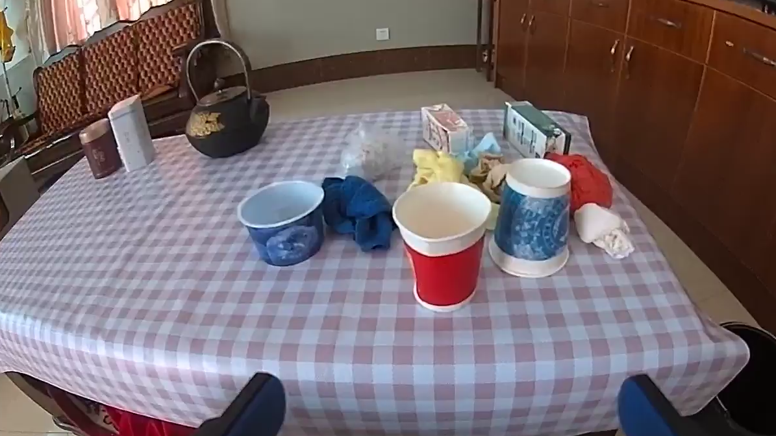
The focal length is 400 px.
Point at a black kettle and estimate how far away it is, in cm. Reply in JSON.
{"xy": [225, 122], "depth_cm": 50.3}
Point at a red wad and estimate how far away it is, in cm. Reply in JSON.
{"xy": [585, 181], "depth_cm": 37.8}
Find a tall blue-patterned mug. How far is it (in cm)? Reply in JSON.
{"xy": [534, 217], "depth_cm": 30.3}
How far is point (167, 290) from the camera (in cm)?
32.4
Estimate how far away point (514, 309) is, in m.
0.309
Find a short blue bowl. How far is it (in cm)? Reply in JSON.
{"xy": [283, 224], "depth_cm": 31.7}
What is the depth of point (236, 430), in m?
0.079
